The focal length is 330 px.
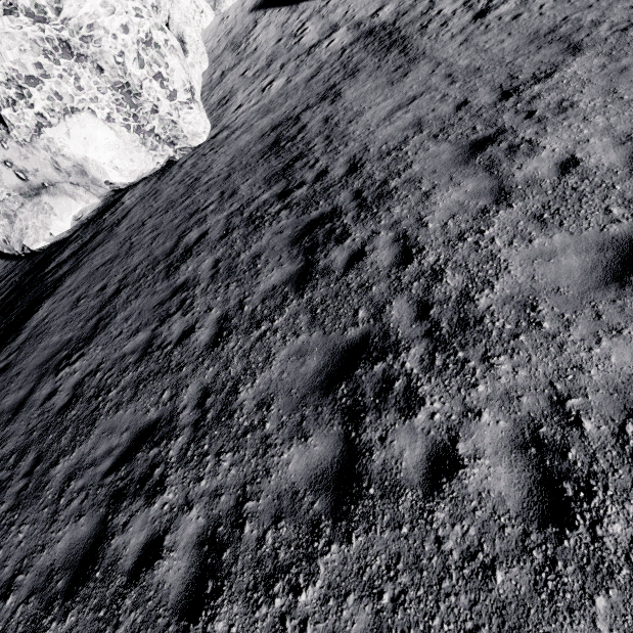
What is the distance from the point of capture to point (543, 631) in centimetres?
274

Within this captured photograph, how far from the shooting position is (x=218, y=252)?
9183 millimetres

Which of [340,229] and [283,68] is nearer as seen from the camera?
[340,229]

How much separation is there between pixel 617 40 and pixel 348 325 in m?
9.79

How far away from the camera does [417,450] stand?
3.97 meters

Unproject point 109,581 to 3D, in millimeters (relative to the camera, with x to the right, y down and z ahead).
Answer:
(-2830, 3624, 4506)

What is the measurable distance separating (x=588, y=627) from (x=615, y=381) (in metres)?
2.30

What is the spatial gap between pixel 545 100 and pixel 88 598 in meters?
12.4

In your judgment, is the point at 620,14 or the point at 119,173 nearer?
the point at 620,14

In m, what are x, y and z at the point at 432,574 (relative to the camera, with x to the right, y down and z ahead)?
(1.13, 2.53, 3.23)

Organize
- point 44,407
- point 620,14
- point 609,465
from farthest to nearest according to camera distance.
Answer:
1. point 620,14
2. point 44,407
3. point 609,465

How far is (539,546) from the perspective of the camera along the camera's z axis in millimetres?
3059

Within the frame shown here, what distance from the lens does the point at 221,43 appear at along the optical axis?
25.9m

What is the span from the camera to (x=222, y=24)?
89.6 ft

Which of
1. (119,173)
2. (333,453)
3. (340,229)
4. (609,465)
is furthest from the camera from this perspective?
(119,173)

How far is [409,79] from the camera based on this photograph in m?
11.1

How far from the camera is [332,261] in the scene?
270 inches

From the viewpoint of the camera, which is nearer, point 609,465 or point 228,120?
point 609,465

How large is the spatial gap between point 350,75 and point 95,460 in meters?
15.8

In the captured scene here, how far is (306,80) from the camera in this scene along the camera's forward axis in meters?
15.4

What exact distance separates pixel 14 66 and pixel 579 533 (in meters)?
19.7

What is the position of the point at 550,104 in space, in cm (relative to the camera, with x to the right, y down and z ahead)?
(519, -470, 723)

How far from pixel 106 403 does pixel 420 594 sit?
6761 mm
